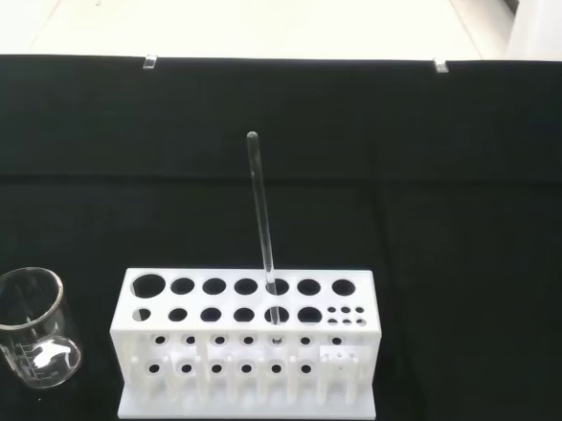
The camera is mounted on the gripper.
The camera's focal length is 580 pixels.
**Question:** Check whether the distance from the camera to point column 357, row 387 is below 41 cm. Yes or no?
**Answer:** no

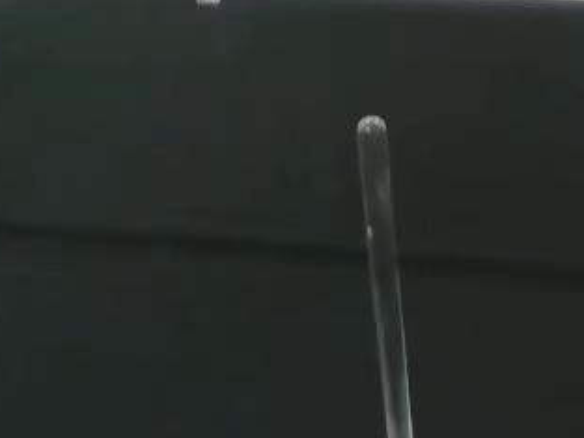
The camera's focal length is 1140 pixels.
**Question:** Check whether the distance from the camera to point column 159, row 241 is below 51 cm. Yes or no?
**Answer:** no

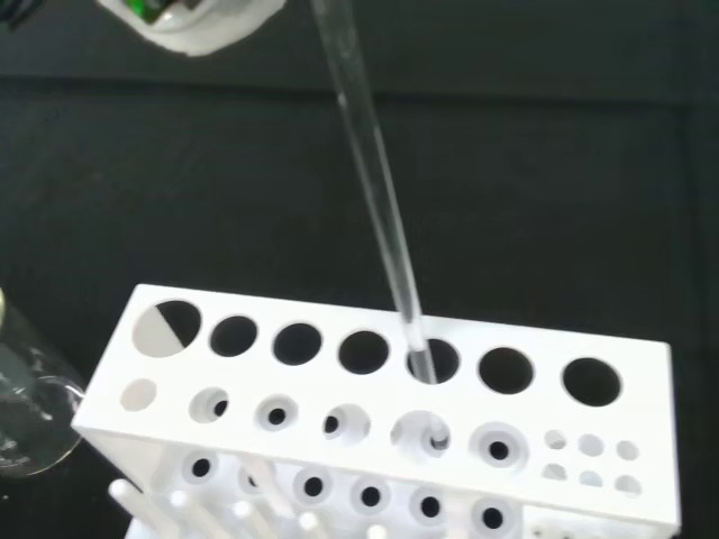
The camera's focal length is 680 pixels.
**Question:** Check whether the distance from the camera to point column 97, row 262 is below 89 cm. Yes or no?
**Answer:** yes

